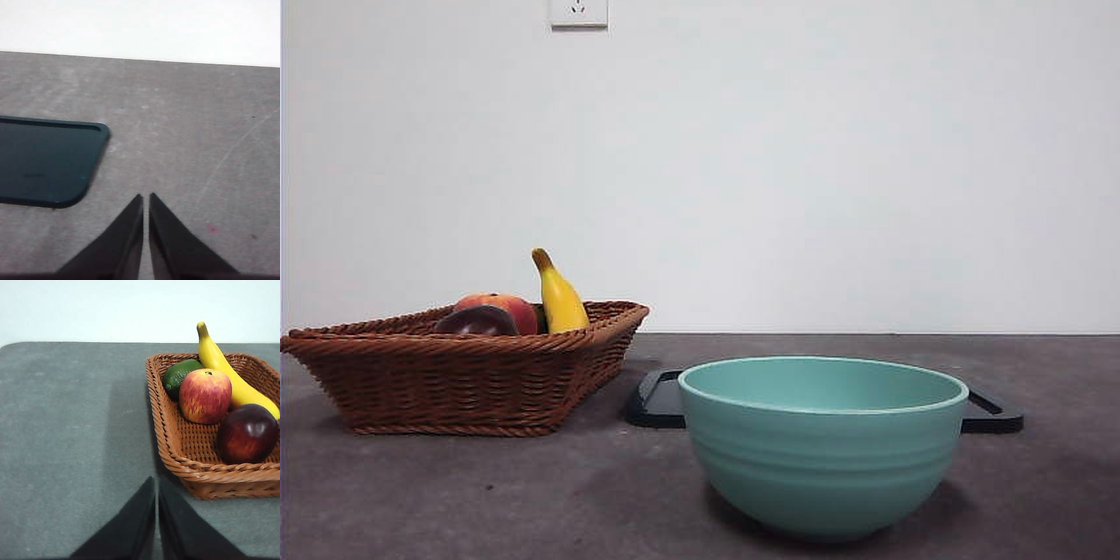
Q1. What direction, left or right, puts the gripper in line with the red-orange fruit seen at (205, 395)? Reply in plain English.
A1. Looks like right.

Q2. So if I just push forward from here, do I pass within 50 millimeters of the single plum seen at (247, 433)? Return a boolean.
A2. False

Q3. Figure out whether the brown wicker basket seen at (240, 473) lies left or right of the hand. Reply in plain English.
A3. For the brown wicker basket seen at (240, 473), it's right.

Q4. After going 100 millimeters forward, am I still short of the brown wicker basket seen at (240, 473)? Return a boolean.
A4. False

